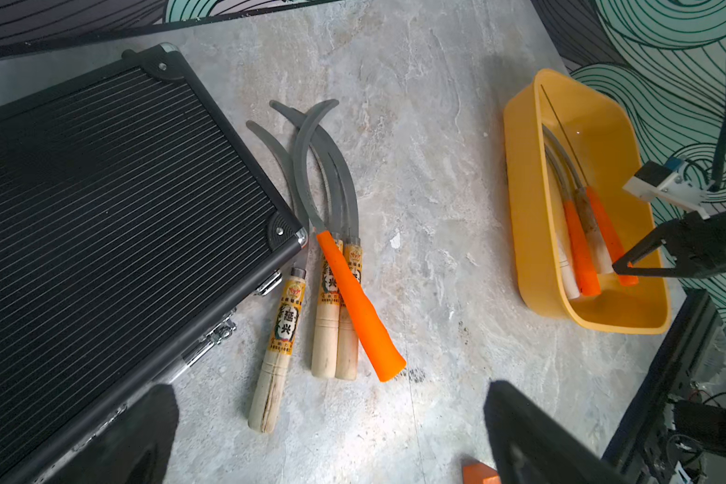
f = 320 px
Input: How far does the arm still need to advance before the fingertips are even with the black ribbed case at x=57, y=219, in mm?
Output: 128 mm
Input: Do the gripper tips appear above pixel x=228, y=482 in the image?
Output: Yes
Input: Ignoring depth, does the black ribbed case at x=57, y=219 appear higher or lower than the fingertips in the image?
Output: Higher
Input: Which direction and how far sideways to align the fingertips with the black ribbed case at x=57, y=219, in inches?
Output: Left 7.3 in
